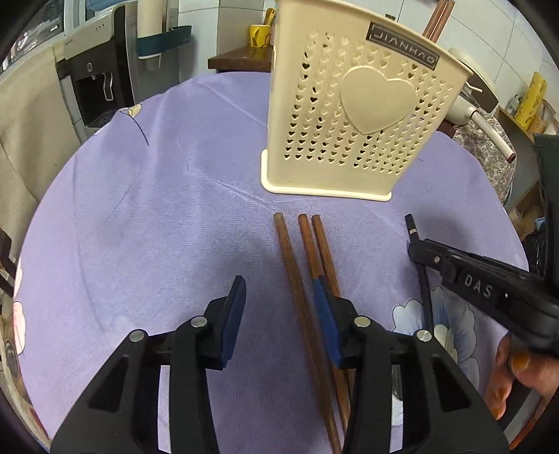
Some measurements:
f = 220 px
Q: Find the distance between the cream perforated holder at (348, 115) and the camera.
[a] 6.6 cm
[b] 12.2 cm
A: b
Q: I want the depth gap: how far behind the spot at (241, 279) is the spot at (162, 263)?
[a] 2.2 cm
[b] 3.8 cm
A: a
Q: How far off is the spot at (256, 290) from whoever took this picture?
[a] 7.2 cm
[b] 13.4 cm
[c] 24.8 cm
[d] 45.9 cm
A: b
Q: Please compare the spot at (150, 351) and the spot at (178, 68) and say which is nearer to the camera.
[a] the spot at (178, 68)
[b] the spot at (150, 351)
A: b
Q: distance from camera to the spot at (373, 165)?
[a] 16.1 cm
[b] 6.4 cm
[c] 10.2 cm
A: a
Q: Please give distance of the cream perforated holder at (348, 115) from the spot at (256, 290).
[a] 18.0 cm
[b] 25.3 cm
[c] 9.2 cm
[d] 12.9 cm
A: d
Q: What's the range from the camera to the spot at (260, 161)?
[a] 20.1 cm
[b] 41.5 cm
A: a
